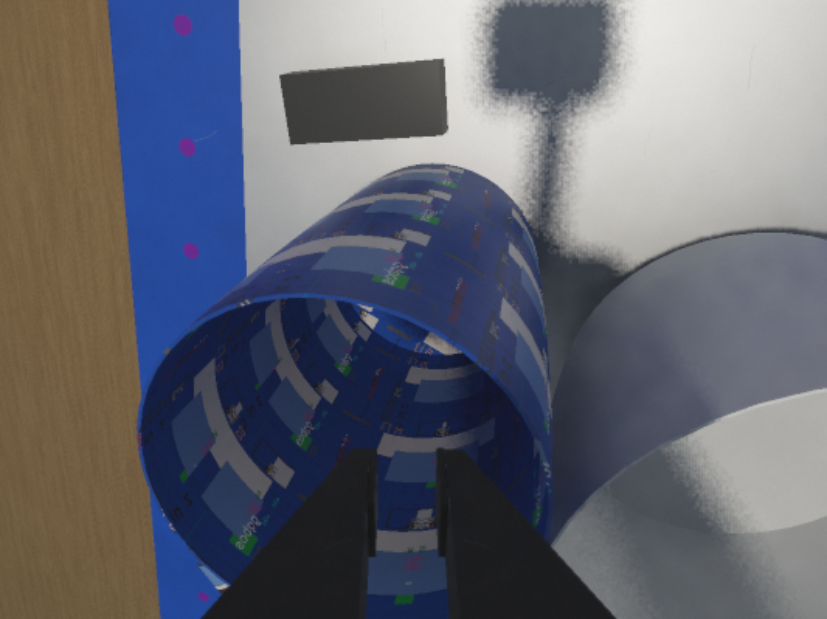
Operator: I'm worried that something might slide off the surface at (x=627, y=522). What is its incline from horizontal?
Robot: around 80 degrees
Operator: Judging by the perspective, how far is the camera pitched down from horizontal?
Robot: around 63 degrees
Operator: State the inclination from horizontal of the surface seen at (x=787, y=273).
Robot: around 86 degrees
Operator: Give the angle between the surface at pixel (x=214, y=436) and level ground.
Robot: around 89 degrees
